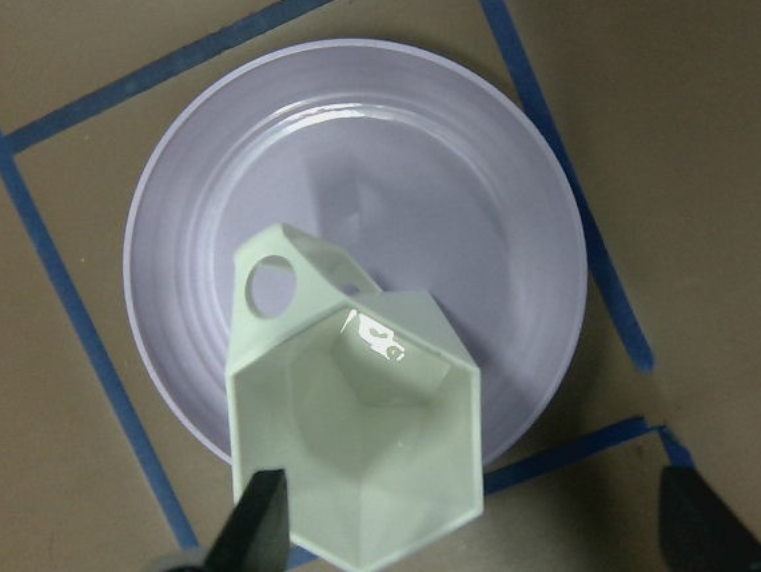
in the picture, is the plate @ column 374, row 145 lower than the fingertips No.
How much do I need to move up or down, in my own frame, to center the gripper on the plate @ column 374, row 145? Up by 94 millimetres.
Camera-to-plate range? Approx. 288 millimetres.
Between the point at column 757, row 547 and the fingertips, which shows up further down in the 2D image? The point at column 757, row 547.
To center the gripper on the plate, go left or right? Left.
